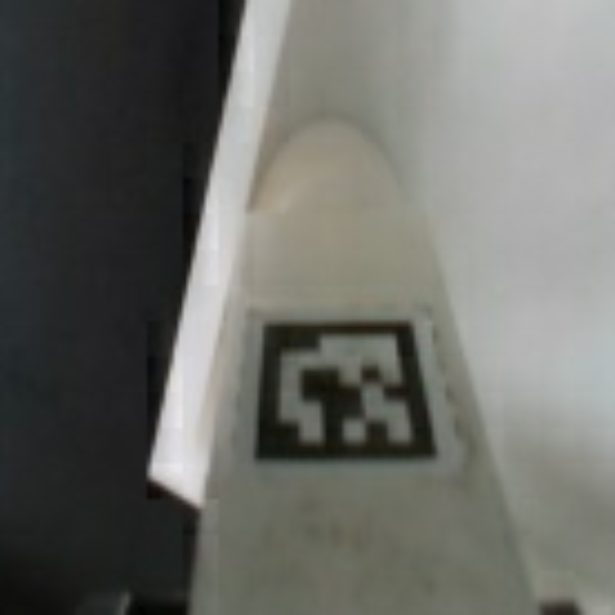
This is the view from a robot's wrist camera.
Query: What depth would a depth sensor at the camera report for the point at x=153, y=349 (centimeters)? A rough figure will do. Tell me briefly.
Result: Somewhere near 15cm.
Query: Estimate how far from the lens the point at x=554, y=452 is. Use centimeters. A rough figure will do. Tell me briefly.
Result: Maybe 16cm.
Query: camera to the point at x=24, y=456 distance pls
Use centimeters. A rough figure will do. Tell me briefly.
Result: Approximately 16cm.
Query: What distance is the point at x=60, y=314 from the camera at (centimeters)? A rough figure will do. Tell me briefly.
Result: It's roughly 15cm from the lens.
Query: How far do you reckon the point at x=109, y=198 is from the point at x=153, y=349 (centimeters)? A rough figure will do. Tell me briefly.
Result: That's roughly 2cm.
